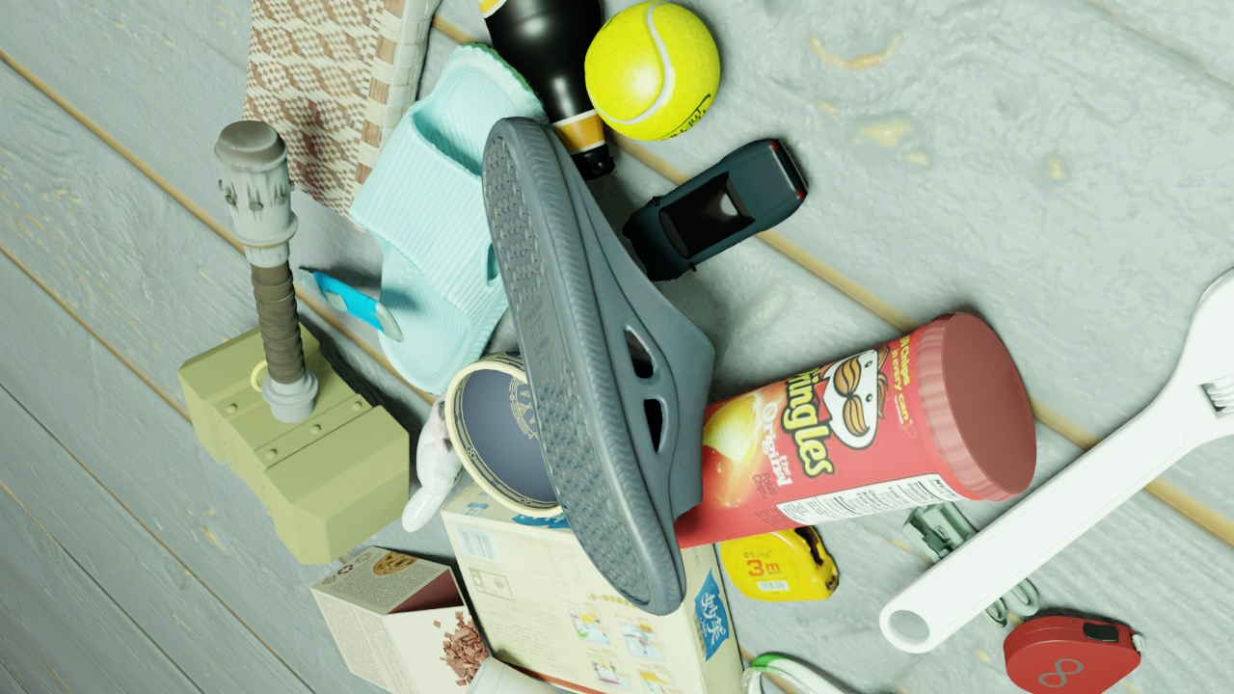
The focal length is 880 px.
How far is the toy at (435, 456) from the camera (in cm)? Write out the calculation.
Edge pixels: (443, 396), (412, 532)
Real size: about 10.5 cm
Size in pixels = sqrt((443 - 412)^2 + (532 - 396)^2) = 139 px
Depth = focal length * real size / size in pixels = 880 * 10.5 / 139 = 66.5 cm
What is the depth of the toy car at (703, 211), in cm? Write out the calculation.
Edge pixels: (637, 255), (797, 163)
Real size: about 9.7 cm
Size in pixels = sqrt((797 - 637)^2 + (255 - 163)^2) = 185 px
Depth = focal length * real size / size in pixels = 880 * 9.7 / 185 = 46.1 cm
